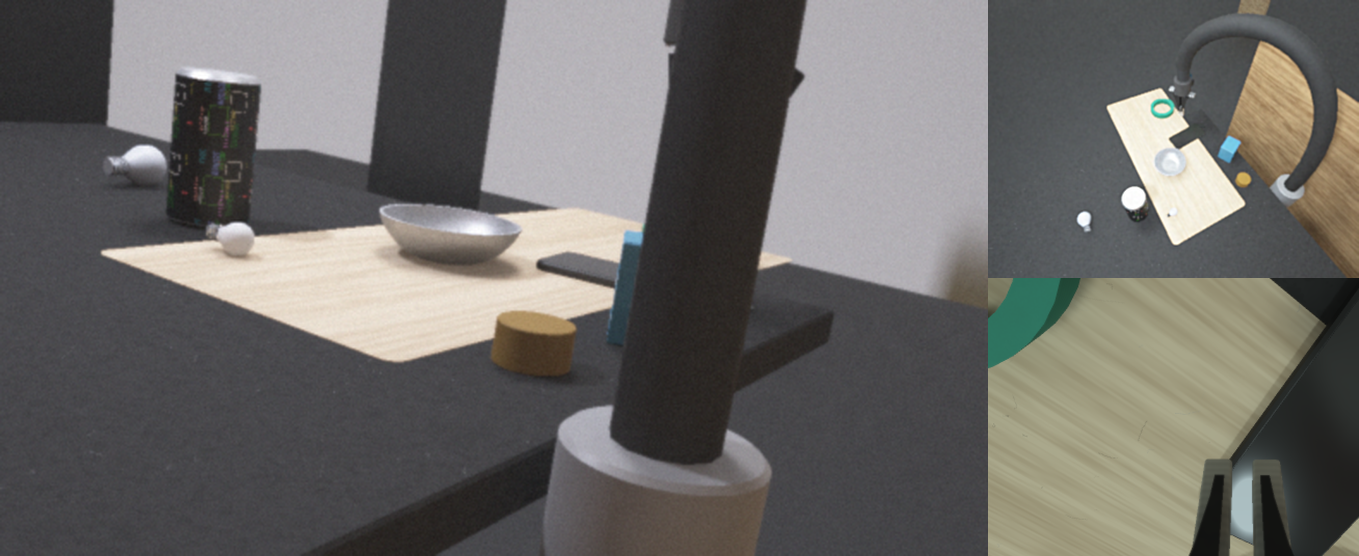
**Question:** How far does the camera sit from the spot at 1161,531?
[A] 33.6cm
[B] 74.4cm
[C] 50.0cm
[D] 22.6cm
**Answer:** [D] 22.6cm

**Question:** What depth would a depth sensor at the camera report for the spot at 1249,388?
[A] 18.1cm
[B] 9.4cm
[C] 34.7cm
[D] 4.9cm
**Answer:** [A] 18.1cm

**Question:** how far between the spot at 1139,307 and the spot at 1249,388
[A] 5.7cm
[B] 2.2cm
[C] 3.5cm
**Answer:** [A] 5.7cm

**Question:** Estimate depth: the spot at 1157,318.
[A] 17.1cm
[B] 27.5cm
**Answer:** [A] 17.1cm

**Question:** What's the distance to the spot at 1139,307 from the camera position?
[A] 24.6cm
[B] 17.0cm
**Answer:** [B] 17.0cm

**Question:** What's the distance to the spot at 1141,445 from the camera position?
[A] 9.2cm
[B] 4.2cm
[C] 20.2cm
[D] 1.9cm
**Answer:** [C] 20.2cm

